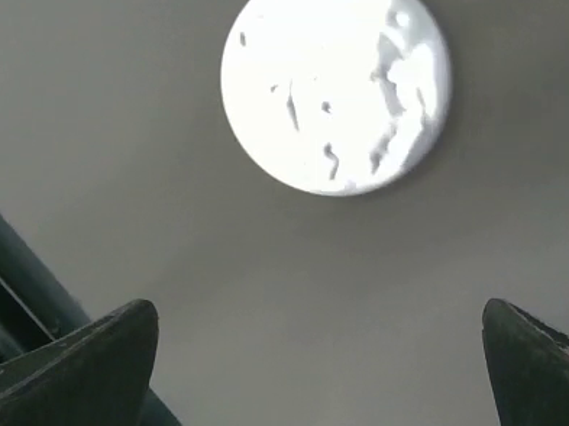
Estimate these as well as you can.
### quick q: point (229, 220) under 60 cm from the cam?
Yes.

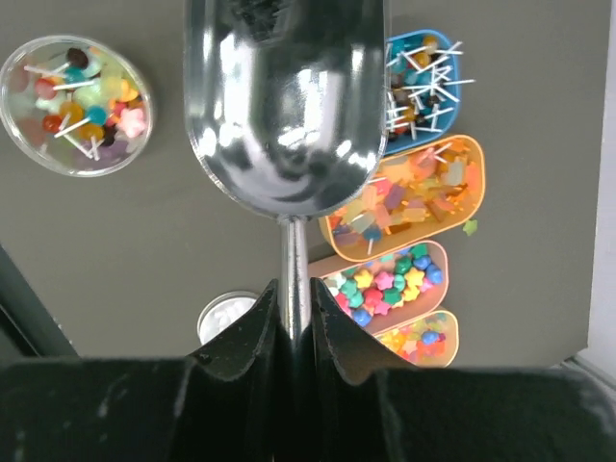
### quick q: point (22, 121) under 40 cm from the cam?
Yes.

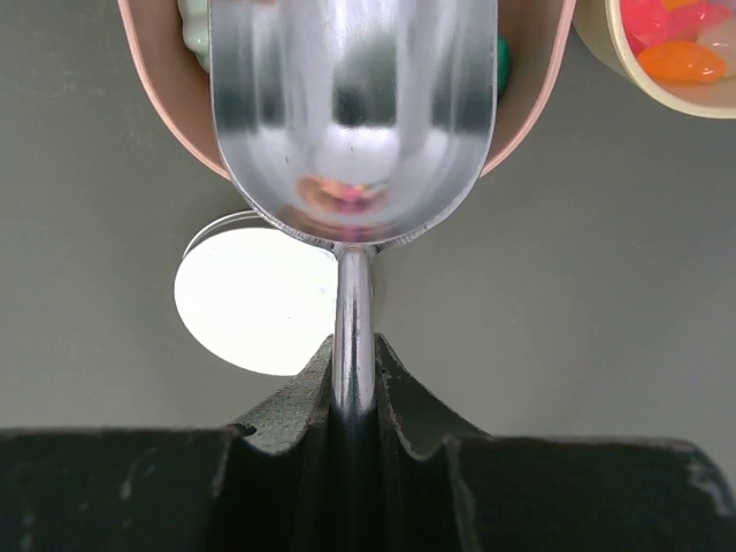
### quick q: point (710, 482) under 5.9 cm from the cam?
Yes.

